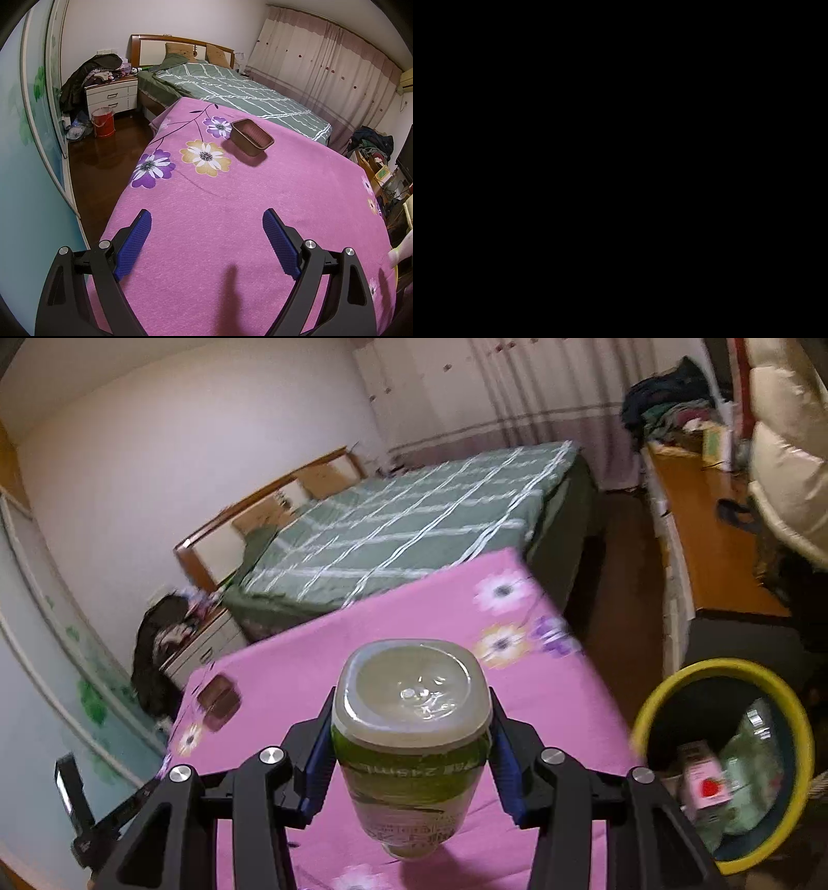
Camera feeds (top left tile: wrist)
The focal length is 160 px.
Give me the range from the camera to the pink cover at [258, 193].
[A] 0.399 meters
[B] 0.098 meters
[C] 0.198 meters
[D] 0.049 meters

C

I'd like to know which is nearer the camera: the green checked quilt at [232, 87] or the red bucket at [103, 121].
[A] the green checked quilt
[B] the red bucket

B

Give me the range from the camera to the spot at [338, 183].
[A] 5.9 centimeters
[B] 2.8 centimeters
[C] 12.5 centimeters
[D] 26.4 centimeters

D

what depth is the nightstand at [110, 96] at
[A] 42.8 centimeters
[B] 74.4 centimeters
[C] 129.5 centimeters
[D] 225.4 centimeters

C

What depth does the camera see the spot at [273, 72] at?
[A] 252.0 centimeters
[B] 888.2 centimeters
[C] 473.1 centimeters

A

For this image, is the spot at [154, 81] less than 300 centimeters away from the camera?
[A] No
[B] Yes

B

